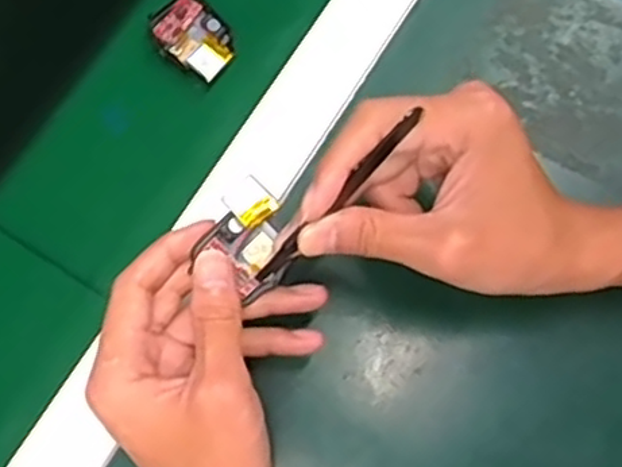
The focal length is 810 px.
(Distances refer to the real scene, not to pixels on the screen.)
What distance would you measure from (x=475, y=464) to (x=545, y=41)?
23.5cm

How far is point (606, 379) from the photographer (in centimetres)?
41.8

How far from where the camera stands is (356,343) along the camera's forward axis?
42.3 centimetres

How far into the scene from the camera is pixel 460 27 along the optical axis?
1.520ft

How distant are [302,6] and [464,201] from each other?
0.628ft

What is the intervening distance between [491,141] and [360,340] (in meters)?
0.138

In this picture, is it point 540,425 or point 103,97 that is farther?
point 103,97

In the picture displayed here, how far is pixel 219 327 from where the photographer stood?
1.143 ft

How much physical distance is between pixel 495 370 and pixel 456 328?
0.093 ft

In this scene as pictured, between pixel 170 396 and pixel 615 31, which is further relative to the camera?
pixel 615 31

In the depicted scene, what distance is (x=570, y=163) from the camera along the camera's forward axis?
0.443 meters

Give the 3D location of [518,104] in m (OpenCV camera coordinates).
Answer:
(0.114, -0.071, 0.451)

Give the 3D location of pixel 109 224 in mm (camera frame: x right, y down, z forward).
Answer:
(-109, -5, 439)

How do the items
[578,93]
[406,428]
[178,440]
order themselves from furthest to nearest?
[578,93] → [406,428] → [178,440]

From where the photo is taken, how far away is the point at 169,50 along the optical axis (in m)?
0.449

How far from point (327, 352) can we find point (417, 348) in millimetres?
46

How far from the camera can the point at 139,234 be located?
0.440m

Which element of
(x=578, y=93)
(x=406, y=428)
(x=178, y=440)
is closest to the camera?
(x=178, y=440)

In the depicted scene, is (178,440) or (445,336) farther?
(445,336)

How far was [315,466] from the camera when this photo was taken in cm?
40.3

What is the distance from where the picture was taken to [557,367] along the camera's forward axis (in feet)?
1.369

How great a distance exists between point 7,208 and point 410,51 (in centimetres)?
23.8

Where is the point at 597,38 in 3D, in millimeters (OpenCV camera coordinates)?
(160, -109, 461)
